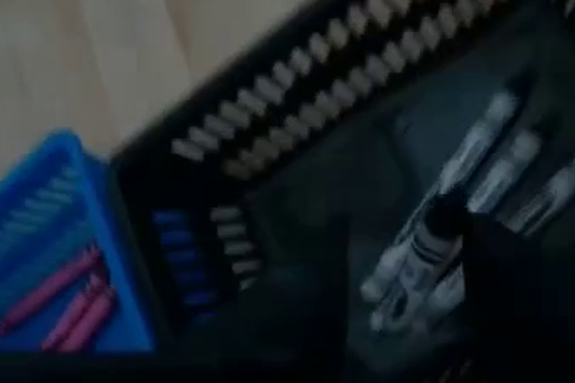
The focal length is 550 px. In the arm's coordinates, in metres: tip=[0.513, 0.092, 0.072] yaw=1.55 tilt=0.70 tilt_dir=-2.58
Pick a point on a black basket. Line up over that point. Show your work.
Black basket: pixel (489, 167)
Spot straight below the gripper: (487, 237)
Offset right in the picture ≈ 0.003 m
Offset up in the picture ≈ 0.021 m
Picture right, in the arm's axes = (cos(yaw), sin(yaw)) = (cos(1.55), sin(1.55)) = (0.021, 1.000)
Picture up, in the arm's axes = (-sin(yaw), cos(yaw)) = (-1.000, 0.021)
Move = offset right × picture right + offset up × picture up = 0.003 × (0.021, 1.000) + 0.021 × (-1.000, 0.021) = (-0.021, 0.003) m
New position = tip + move = (0.513, 0.092) + (-0.021, 0.003) = (0.492, 0.095) m
Length of the move = √((-0.021)² + 0.003²) = 0.021 m
Already lined up (within 0.02 m)? 0.021 ≥ 0.02, so no
